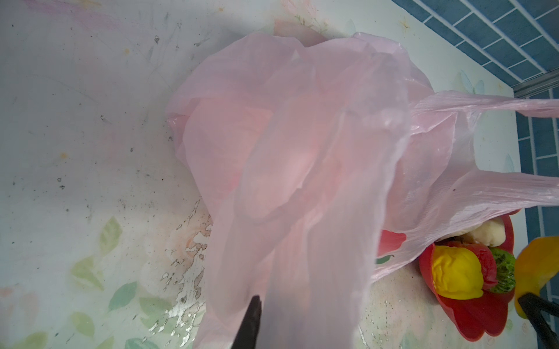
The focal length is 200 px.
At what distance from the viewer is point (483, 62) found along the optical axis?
524mm

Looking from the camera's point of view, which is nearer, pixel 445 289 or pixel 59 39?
pixel 59 39

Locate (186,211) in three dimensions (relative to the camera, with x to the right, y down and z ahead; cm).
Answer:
(-9.1, 2.1, 21.0)

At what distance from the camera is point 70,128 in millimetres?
182

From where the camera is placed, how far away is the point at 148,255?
193 millimetres

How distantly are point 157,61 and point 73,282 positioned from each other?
218mm

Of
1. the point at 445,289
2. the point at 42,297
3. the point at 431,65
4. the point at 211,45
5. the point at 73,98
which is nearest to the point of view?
the point at 42,297

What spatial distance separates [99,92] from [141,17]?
9.4 centimetres

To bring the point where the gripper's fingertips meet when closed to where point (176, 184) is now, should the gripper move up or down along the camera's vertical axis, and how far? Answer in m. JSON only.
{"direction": "up", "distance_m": 0.057}

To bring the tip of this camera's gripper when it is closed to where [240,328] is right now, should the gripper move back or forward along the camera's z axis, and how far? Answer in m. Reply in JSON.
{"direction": "back", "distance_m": 0.021}

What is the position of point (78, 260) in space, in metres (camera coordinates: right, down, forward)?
(-0.172, 0.057, 0.174)

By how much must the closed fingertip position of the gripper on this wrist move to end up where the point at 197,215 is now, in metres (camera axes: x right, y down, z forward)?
(-0.080, -0.026, 0.119)

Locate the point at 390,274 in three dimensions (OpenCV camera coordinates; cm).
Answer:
(18.7, 12.4, 30.9)

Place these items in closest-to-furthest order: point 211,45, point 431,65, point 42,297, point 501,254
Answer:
point 42,297, point 211,45, point 501,254, point 431,65

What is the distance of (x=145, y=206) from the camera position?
0.197 meters

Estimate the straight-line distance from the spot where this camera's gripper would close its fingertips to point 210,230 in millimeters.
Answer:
141

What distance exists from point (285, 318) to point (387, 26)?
0.502 metres

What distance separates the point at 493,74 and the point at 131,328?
2.922 ft

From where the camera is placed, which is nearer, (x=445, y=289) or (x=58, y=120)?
(x=58, y=120)

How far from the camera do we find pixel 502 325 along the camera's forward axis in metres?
0.301

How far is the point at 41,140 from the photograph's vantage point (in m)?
0.173

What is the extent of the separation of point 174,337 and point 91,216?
0.134m

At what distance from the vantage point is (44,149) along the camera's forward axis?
0.568 ft

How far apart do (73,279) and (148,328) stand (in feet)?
0.252

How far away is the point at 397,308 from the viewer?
0.306 m

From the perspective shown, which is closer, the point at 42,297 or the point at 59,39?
the point at 42,297

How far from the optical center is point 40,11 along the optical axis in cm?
18.3
